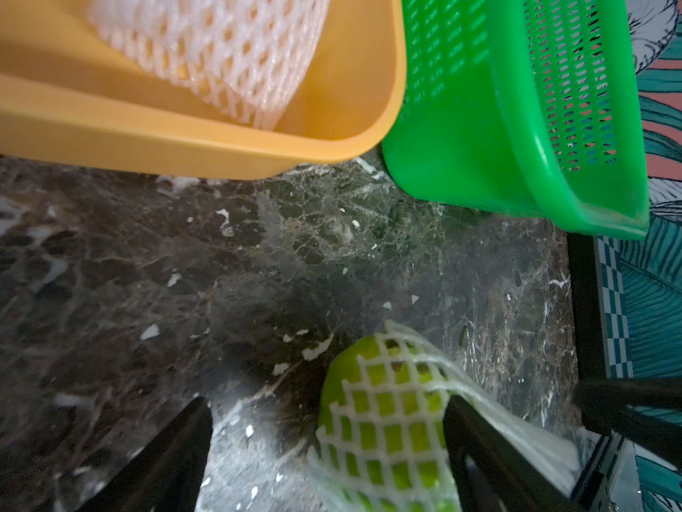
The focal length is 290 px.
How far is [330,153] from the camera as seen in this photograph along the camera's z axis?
0.085 m

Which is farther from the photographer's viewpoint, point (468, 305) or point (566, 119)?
point (566, 119)

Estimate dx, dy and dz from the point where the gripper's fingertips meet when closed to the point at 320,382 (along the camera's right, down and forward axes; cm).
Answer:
(-0.6, 1.5, 5.7)

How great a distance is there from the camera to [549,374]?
0.347 metres

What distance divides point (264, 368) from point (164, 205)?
0.263 feet

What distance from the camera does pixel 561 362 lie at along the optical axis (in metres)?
0.372

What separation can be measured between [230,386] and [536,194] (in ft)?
0.482

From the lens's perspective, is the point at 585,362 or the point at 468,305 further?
the point at 585,362

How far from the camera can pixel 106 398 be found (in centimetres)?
9.7

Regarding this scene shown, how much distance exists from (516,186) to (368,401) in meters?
0.112

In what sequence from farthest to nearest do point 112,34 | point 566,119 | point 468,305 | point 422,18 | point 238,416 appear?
point 566,119
point 468,305
point 422,18
point 238,416
point 112,34

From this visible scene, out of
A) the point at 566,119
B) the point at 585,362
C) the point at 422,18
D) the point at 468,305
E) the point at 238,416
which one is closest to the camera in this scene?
the point at 238,416

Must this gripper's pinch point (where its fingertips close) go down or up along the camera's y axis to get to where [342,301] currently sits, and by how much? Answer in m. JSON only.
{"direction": "up", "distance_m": 0.024}

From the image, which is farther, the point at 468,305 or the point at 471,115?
the point at 468,305

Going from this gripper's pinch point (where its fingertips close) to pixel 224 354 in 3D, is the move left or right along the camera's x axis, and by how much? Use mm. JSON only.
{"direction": "left", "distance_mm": 46}

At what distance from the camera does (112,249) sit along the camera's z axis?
0.101 meters

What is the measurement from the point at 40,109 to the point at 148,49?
0.242 ft

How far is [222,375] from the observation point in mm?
122

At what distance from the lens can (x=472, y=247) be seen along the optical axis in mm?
264

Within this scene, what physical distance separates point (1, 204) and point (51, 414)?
2.55 inches

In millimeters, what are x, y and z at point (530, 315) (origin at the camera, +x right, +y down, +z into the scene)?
(206, 60, 329)

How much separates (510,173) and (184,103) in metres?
0.147

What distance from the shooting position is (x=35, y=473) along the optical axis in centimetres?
8.5

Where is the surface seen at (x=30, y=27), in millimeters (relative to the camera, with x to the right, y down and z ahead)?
(-104, -72, 88)

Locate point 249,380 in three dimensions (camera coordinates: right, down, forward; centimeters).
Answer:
(-4.2, 5.3, 13.0)

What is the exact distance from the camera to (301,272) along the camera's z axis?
0.152 meters

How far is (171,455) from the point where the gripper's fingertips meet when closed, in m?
0.045
